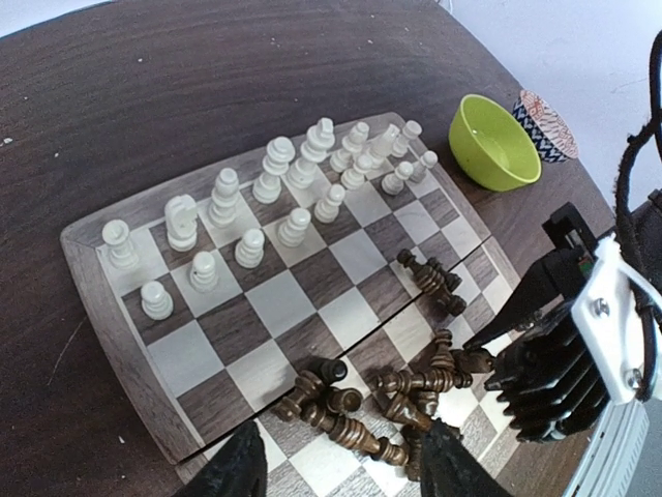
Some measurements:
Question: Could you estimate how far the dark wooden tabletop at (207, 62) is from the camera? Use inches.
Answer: 10.8 in or so.

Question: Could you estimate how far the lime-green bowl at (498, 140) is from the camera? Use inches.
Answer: 14.4 in or so.

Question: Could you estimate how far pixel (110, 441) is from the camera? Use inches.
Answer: 5.7 in or so.

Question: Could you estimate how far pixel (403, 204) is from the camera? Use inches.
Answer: 10.1 in or so.

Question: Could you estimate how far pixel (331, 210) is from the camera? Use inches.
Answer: 8.5 in or so.

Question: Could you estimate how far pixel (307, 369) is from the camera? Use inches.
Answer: 7.2 in or so.

